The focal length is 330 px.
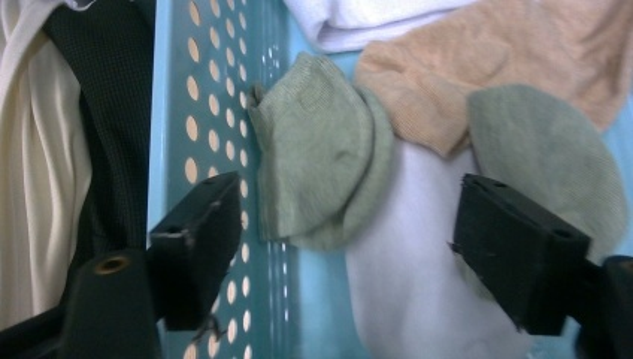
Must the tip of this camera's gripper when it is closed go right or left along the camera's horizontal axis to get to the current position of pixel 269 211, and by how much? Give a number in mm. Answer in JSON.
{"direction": "left", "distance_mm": 31}

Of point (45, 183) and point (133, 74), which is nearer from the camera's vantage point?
point (45, 183)

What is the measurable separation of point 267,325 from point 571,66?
189 mm

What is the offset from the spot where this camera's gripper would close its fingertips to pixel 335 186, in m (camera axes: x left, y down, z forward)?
(0.001, -0.006, 0.021)

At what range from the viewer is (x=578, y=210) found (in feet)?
0.415

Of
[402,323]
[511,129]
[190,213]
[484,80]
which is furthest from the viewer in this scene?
[484,80]

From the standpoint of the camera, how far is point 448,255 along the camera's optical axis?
13.6 centimetres

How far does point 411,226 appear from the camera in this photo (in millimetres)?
138

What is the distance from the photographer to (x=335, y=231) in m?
0.138

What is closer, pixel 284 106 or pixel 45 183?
pixel 284 106

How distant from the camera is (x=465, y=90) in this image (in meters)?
0.154

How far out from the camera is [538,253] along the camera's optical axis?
2.65 inches

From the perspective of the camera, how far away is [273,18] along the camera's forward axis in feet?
0.620

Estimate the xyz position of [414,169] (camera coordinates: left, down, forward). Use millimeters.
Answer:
(-44, -5, 143)

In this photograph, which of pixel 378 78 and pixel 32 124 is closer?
pixel 378 78

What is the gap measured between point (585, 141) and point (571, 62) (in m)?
0.051

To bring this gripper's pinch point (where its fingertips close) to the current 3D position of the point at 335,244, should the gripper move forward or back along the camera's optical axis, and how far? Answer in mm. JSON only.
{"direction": "forward", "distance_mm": 27}

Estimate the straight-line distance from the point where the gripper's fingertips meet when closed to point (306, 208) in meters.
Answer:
0.032

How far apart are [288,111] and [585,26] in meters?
0.148

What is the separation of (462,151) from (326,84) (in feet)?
0.221

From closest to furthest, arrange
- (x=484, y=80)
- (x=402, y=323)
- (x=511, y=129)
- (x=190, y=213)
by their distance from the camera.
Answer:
(x=190, y=213) < (x=511, y=129) < (x=402, y=323) < (x=484, y=80)

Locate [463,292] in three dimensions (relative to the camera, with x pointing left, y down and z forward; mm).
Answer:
(-62, 47, 135)

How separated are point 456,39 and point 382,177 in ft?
0.286

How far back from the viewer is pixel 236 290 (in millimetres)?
136

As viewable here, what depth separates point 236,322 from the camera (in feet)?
0.440

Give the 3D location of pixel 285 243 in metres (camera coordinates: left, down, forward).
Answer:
(0.015, 0.032, 0.167)

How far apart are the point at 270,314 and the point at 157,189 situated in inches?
3.77
